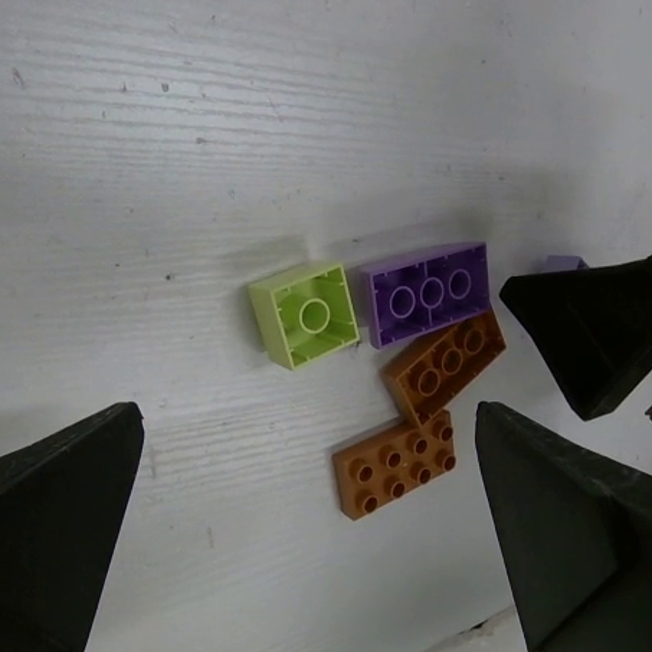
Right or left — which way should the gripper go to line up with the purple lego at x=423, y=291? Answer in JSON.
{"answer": "right"}
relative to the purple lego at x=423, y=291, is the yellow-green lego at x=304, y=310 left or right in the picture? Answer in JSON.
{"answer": "left"}
